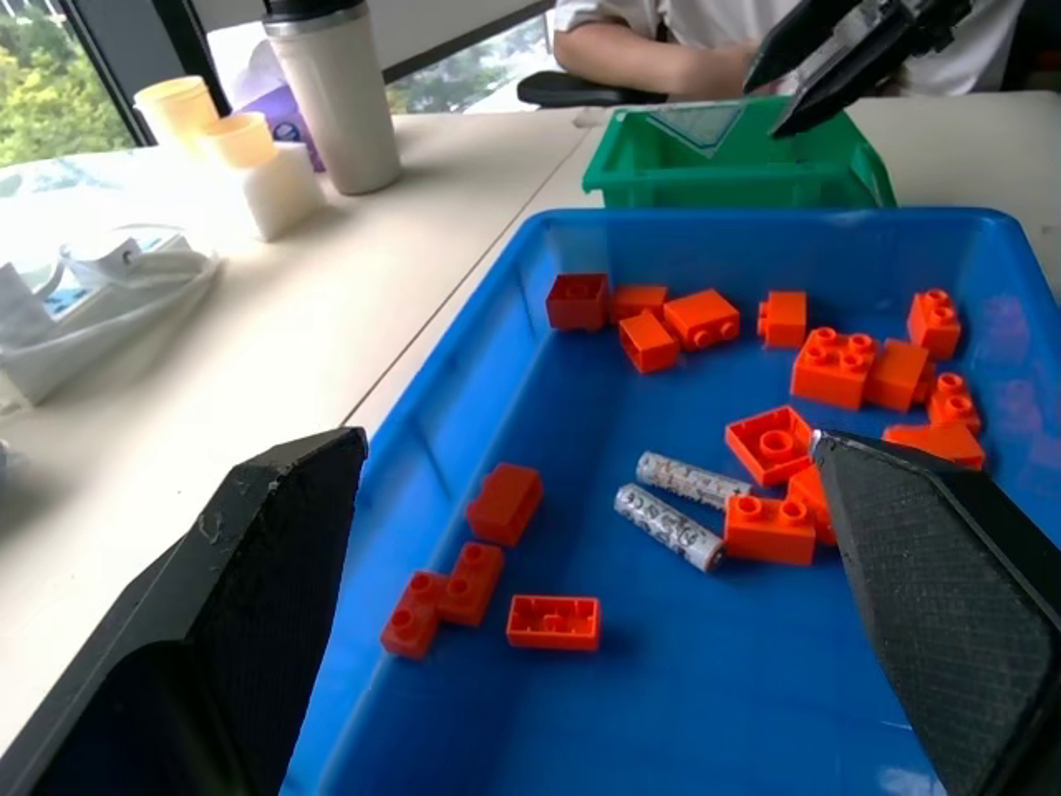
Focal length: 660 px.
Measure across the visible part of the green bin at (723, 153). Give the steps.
Actual size ~ 16.9 cm
Edge pixels: (595, 155), (874, 151)
Size in the image = sqrt((874 - 595)**2 + (155 - 151)**2) = 279 px
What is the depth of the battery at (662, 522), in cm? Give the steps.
Actual size ~ 4.7 cm
Edge pixels: (618, 493), (718, 559)
Size in the image = sqrt((718 - 618)**2 + (559 - 493)**2) = 120 px
Depth = focal length * actual size / size in the image = 660 * 4.7 / 120 = 25.9 cm
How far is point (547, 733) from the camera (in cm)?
20.6
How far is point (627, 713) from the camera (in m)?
0.206
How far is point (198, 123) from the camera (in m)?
0.552
